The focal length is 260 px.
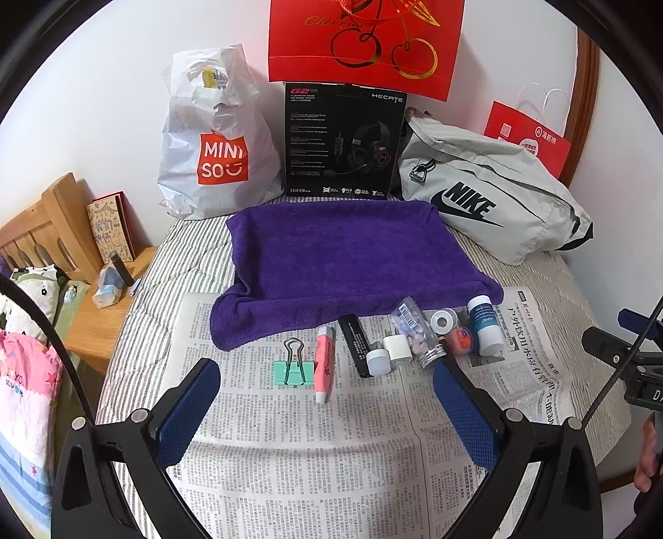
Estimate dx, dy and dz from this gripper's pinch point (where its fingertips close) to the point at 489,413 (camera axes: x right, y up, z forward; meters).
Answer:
(0.054, -0.007, -0.066)

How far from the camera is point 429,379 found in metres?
0.260

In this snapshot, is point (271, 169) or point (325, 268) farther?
point (271, 169)

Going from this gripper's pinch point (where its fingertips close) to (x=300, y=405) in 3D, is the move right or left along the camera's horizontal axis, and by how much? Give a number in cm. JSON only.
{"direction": "left", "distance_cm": 2.7}

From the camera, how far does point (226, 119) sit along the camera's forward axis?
0.900 feet

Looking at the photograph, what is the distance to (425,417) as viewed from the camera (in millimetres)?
227

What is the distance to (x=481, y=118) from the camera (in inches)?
16.41

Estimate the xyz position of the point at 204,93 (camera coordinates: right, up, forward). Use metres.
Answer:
(-0.171, 0.271, 0.246)

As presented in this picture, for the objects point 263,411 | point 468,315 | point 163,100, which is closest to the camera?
point 263,411

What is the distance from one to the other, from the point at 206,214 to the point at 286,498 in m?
0.456

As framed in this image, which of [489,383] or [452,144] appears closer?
[489,383]

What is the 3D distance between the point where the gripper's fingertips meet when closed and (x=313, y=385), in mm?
139

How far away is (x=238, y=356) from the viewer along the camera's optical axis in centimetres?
26.7

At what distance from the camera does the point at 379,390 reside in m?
0.251

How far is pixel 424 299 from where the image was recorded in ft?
0.996

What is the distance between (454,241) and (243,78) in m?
0.414

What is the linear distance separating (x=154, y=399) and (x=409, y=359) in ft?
0.954

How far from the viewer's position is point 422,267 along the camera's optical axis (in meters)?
0.369

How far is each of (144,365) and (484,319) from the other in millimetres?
430

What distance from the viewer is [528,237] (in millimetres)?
338

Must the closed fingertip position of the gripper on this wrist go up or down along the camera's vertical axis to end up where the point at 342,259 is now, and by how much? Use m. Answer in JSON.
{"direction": "up", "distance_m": 0.076}

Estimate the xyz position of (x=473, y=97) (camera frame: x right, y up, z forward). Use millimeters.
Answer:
(328, 429, 381)

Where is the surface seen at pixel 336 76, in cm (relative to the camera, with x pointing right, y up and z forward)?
(1.4, 34.3, 30.6)

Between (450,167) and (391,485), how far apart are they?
501 millimetres

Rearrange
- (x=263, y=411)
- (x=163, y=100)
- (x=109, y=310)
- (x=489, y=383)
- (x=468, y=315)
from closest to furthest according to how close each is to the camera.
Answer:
(x=263, y=411)
(x=489, y=383)
(x=468, y=315)
(x=163, y=100)
(x=109, y=310)

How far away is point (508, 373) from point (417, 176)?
1.239 ft
